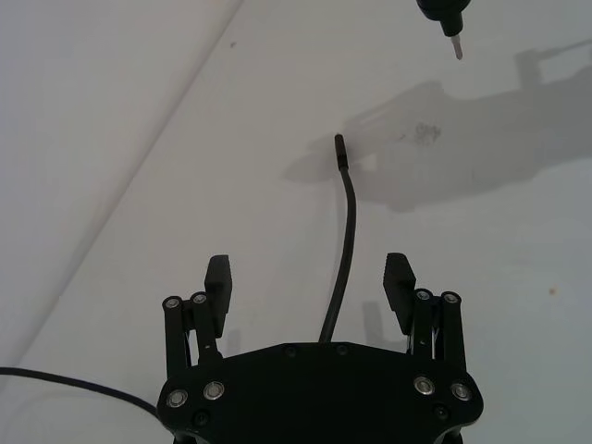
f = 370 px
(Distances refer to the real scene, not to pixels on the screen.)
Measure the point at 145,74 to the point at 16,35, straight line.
124 mm

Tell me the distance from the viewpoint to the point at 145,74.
413 mm

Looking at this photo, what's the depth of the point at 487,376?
168 mm

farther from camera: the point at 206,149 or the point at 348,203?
The point at 206,149

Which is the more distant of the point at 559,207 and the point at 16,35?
The point at 16,35

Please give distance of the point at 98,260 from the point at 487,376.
331 mm

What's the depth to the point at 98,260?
346 mm

